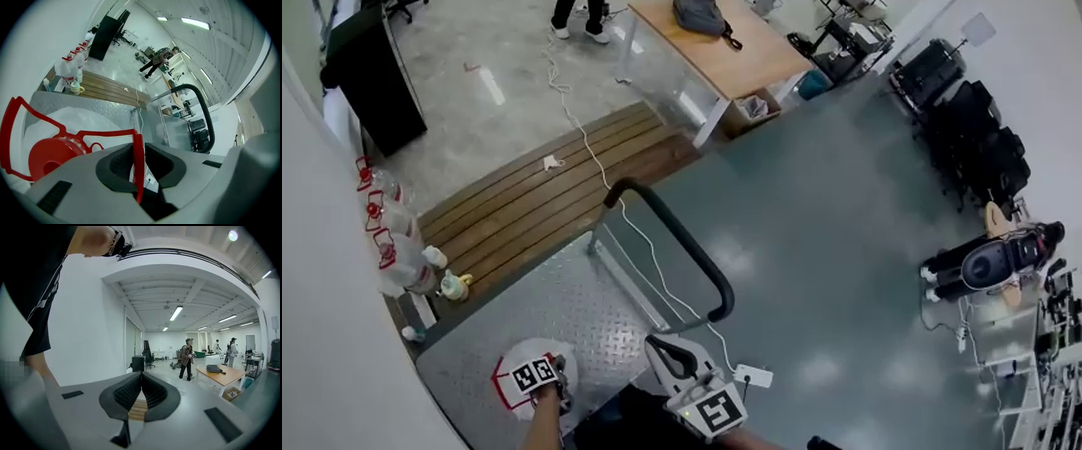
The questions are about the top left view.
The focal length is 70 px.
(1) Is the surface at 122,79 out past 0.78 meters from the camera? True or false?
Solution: True
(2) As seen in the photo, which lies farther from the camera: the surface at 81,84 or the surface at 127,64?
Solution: The surface at 127,64
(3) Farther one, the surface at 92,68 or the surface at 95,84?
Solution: The surface at 92,68
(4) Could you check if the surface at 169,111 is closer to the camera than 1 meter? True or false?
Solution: False
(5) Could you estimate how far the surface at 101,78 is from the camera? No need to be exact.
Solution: 1.09 meters
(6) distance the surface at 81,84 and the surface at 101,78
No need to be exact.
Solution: 0.43 meters
